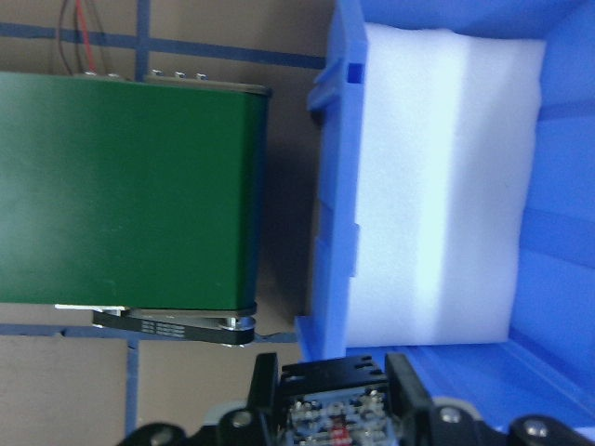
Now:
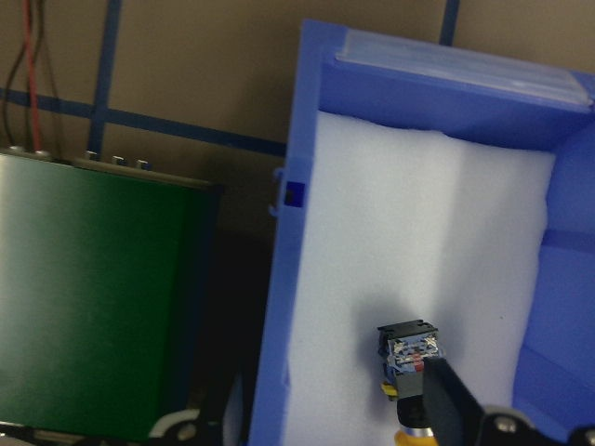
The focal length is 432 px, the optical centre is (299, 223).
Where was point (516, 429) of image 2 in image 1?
on the gripper
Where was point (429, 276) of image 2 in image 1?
[446, 158]
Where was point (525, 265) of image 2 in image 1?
[525, 140]
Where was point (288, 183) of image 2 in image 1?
[349, 65]
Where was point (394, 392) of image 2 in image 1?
moved
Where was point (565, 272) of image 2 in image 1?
[560, 139]
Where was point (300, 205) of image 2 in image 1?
[360, 82]
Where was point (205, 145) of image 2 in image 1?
[241, 63]
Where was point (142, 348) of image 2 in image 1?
[225, 233]
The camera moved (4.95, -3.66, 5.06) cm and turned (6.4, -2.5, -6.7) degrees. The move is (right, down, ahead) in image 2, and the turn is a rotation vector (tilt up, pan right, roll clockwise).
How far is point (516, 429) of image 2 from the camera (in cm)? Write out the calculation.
In image 1: it moves with the camera, so can't triangulate
Depth ≈ 10.5 cm
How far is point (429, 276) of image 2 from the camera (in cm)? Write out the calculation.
In image 1: (446, 158)
Lens distortion: small
Corrected for the turn = (446, 158) rotated by (-6.4, 2.5, 6.7) degrees = (470, 225)
Shift in y = 225 - 276 = -51 px
Pixels from centre = 225 - 223 = 2 px
Depth = (focal length * move down - pixels from centre * move ahead) / shift = (432 * (-3.66) - 2 * 5.06) / (-51) = (-1581.12 - 10.12) / (-51) = -1591.24 / (-51) = 31.2 cm
